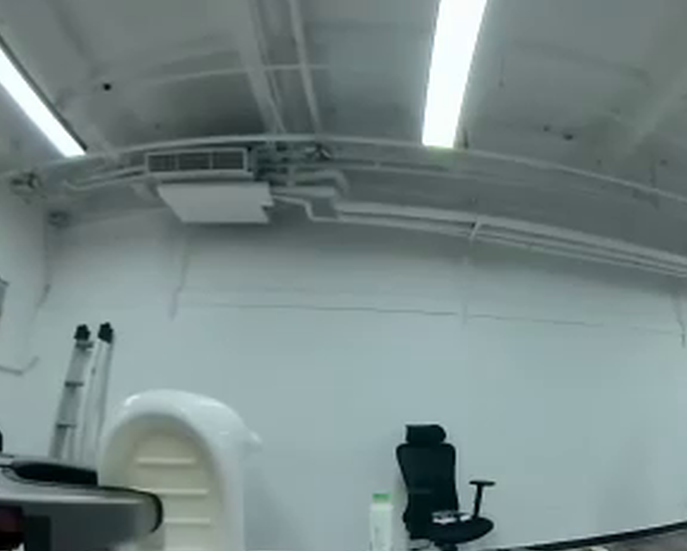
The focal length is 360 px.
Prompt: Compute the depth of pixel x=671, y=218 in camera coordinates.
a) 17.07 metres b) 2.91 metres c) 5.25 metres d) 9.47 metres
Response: b) 2.91 metres

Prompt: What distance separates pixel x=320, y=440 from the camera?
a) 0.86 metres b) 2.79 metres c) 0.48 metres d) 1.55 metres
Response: b) 2.79 metres

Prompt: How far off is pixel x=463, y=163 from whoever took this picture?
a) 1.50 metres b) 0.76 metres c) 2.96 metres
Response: c) 2.96 metres

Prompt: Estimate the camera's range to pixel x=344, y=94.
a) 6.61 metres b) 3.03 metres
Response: b) 3.03 metres

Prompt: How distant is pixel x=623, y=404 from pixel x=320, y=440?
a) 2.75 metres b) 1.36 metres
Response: a) 2.75 metres

